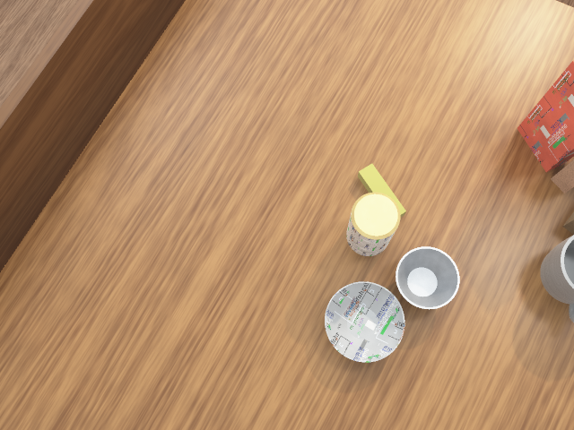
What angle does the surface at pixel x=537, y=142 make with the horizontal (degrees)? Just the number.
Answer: 90
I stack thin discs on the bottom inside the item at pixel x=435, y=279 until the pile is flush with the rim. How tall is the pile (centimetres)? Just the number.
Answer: 4.1
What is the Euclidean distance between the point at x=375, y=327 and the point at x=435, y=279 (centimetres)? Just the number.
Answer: 11.5
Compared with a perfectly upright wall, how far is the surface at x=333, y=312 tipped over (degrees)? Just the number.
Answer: 40
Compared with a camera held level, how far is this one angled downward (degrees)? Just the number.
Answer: 74
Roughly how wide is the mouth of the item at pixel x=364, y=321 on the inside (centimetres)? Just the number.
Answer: 11.0
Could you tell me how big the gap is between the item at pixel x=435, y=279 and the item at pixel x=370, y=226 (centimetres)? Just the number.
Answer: 2.8
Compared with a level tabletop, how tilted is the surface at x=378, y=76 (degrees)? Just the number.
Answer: 0
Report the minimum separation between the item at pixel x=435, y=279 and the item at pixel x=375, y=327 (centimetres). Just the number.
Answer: 1.0
